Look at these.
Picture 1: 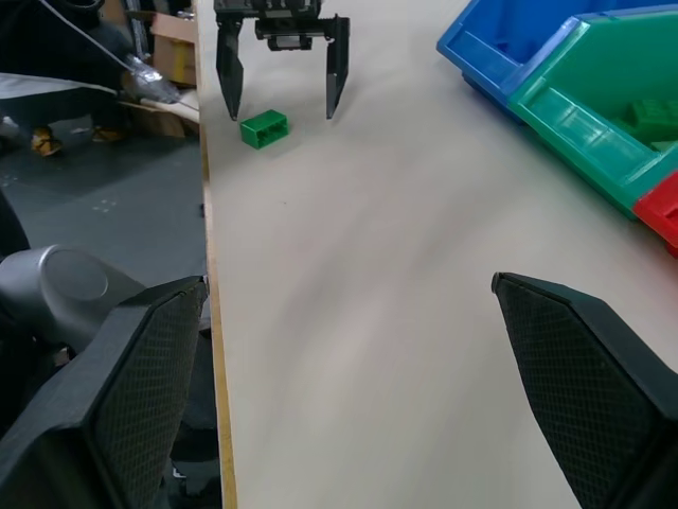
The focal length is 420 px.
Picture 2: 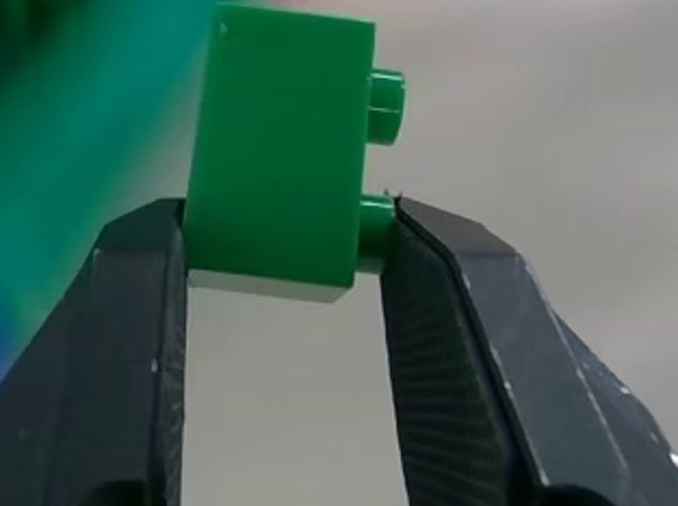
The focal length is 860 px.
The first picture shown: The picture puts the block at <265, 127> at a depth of 0.298 m.
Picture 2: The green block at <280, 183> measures 0.018 m across.
